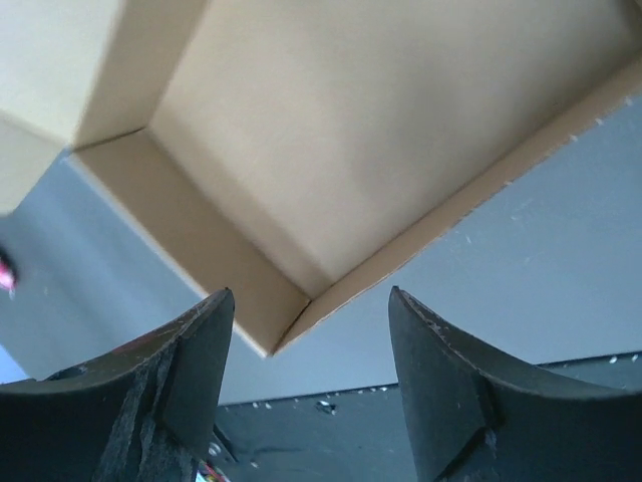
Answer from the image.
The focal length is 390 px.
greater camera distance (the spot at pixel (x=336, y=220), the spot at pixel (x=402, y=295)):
The spot at pixel (x=336, y=220)
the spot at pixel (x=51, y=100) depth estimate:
8.6 inches
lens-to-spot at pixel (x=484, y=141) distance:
7.9 inches
